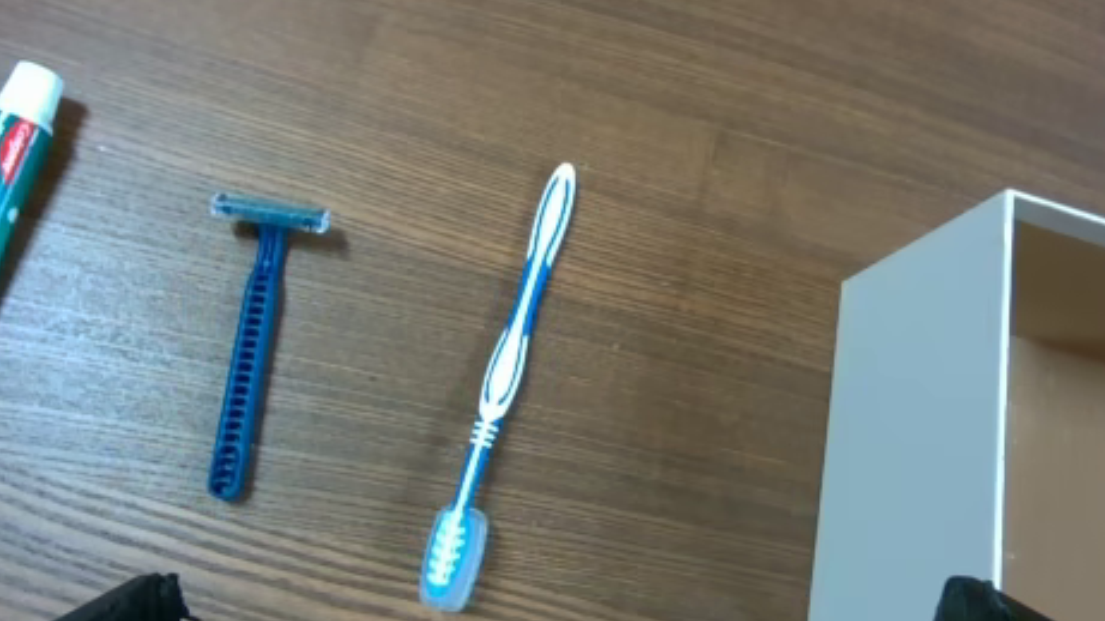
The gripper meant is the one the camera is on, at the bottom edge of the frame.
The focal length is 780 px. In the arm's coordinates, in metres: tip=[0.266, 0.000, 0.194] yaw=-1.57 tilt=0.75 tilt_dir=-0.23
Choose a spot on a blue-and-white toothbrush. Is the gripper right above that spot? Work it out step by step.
Blue-and-white toothbrush: pixel (456, 540)
Where the gripper would land: (445, 576)
Offset right in the picture ~ 0.003 m
Offset up in the picture ~ 0.012 m
Picture right, in the arm's axes = (cos(yaw), sin(yaw)) = (cos(-1.57), sin(-1.57)) = (0.001, -1.000)
Picture up, in the arm's axes = (-sin(yaw), cos(yaw)) = (1.000, 0.001)
Move = offset right * picture right + offset up * picture up = 0.003 * (0.001, -1.000) + 0.012 * (1.000, 0.001) = (0.012, -0.003) m
Goal = tip + move = (0.266, 0.000) + (0.012, -0.003) = (0.278, -0.003) m
Distance to move = sqrt(0.012**2 + (-0.003)**2) = 0.012 m
Lined up (within 0.02 m)? 0.012 < 0.02, so yes
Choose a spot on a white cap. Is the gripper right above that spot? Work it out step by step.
White cap: pixel (29, 94)
Where the gripper would land: (445, 576)
Offset right in the picture ~ -0.160 m
Offset up in the picture ~ 0.168 m
Picture right, in the arm's axes = (cos(yaw), sin(yaw)) = (cos(-1.57), sin(-1.57)) = (0.001, -1.000)
Picture up, in the arm's axes = (-sin(yaw), cos(yaw)) = (1.000, 0.001)
Move = offset right * picture right + offset up * picture up = -0.160 * (0.001, -1.000) + 0.168 * (1.000, 0.001) = (0.168, 0.160) m
Goal = tip + move = (0.266, 0.000) + (0.168, 0.160) = (0.434, 0.160) m
Distance to move = sqrt(0.168**2 + 0.160**2) = 0.232 m
Lined up (within 0.02 m)? 0.232 >= 0.02, so no
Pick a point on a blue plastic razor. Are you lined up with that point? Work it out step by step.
Blue plastic razor: pixel (276, 216)
Where the gripper would land: (445, 576)
Offset right in the picture ~ -0.070 m
Offset up in the picture ~ 0.130 m
Picture right, in the arm's axes = (cos(yaw), sin(yaw)) = (cos(-1.57), sin(-1.57)) = (0.001, -1.000)
Picture up, in the arm's axes = (-sin(yaw), cos(yaw)) = (1.000, 0.001)
Move = offset right * picture right + offset up * picture up = -0.070 * (0.001, -1.000) + 0.130 * (1.000, 0.001) = (0.130, 0.070) m
Goal = tip + move = (0.266, 0.000) + (0.130, 0.070) = (0.396, 0.070) m
Distance to move = sqrt(0.130**2 + 0.070**2) = 0.148 m
Lined up (within 0.02 m)? 0.148 >= 0.02, so no
